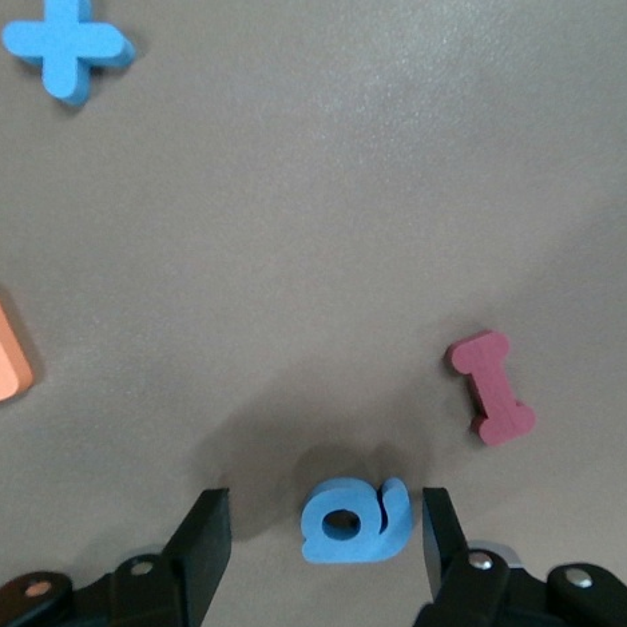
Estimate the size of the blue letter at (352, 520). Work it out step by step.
Real size ≈ 3.3 cm
Edge pixels: (300, 520), (412, 520)
Size in the image = 412 - 300 = 112 px
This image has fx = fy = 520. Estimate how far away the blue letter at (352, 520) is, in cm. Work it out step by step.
Distance = focal length * real size / size in the image = 520 * 3.3 / 112 = 15.3 cm
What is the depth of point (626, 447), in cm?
16.2
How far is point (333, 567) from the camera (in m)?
0.161
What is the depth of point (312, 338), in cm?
15.3
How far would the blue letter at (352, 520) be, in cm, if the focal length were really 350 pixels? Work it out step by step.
Distance = focal length * real size / size in the image = 350 * 3.3 / 112 = 10.3 cm
